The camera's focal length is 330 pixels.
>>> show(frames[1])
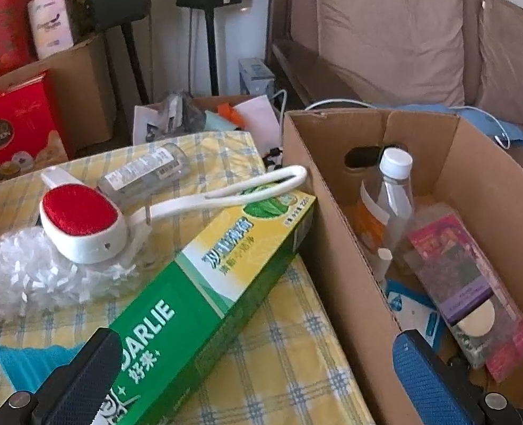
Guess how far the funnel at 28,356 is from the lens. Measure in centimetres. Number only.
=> 14.1
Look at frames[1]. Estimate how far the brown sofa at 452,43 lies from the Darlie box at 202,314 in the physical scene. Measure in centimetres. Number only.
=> 108.2
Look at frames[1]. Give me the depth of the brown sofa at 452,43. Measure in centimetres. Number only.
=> 80.9
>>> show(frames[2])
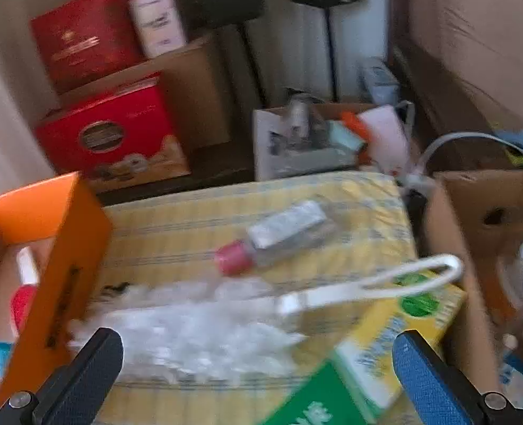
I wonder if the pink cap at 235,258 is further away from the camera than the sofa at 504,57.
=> no
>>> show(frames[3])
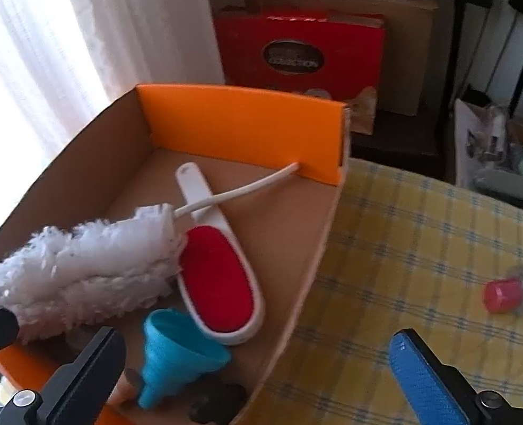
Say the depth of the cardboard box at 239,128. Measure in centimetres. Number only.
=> 31.9
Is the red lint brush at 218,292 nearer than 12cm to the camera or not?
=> no
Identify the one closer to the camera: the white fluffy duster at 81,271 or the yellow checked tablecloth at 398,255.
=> white fluffy duster
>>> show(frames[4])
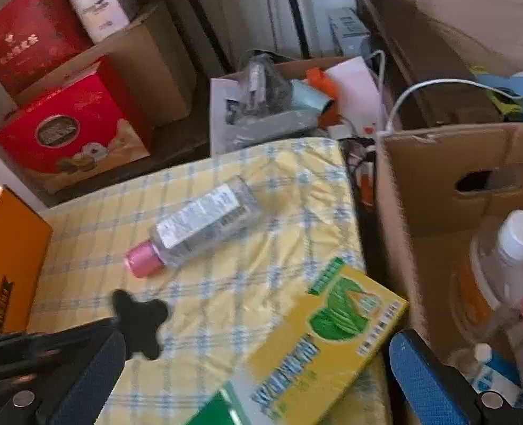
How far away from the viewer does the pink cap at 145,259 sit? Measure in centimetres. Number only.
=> 26.2
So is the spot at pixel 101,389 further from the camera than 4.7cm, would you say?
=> yes
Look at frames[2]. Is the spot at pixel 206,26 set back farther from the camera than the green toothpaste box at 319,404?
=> yes
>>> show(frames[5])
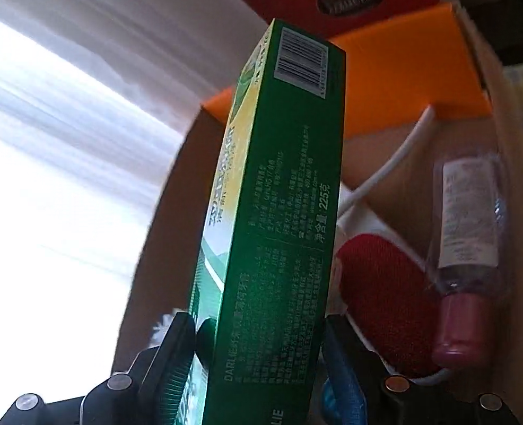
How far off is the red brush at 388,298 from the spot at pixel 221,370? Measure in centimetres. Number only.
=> 11.2
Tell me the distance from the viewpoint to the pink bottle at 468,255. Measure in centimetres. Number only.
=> 12.5
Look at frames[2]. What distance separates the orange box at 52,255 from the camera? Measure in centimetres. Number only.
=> 26.0
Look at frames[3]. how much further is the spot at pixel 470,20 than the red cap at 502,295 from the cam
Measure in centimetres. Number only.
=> 45.3
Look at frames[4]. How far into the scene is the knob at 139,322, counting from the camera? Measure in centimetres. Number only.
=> 16.1
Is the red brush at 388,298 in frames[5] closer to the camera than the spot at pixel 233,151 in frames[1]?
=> yes
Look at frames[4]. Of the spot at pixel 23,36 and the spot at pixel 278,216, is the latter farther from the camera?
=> no
